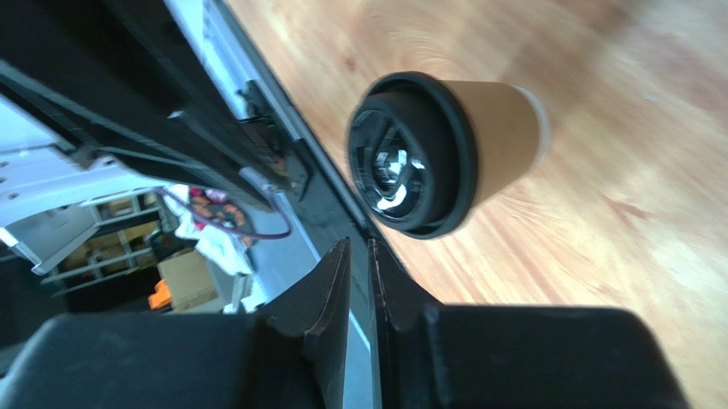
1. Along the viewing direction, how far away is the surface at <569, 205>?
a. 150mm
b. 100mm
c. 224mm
c
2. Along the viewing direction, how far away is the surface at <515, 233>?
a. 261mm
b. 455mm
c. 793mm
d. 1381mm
a
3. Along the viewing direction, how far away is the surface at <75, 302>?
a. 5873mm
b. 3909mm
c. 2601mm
b
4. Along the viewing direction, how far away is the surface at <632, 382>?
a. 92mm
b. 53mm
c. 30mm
c
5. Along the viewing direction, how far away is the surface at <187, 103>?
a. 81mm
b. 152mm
b
